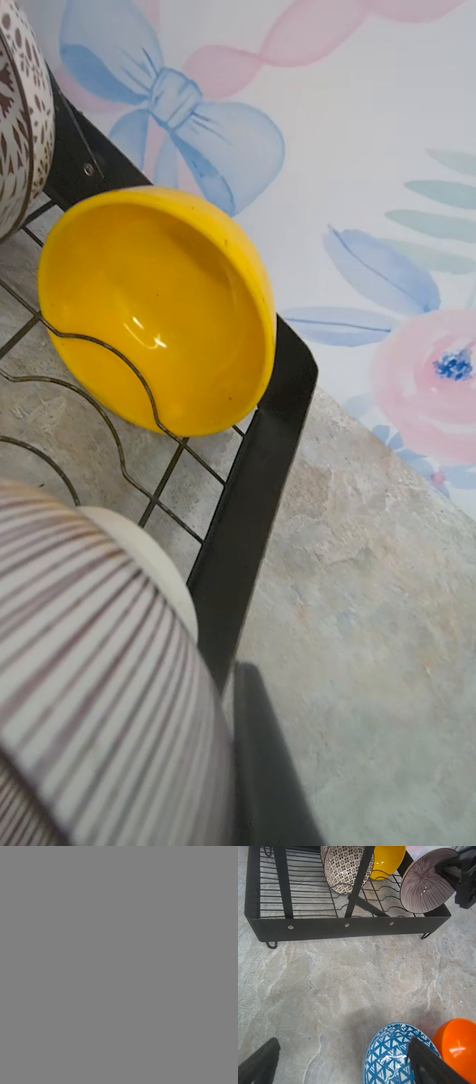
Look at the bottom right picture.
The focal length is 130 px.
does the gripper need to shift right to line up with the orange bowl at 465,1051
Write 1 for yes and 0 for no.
1

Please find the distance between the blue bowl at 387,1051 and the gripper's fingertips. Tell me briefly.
Close to 15.2 centimetres.

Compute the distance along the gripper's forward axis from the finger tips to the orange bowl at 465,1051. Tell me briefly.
8.0 centimetres in the pointing direction.

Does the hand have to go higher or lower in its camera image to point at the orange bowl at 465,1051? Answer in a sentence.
Go down.

